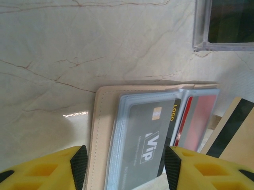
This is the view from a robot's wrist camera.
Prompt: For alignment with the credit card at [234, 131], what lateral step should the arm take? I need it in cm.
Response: right 11.7 centimetres

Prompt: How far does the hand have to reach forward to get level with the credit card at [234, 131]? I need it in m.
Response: approximately 0.064 metres

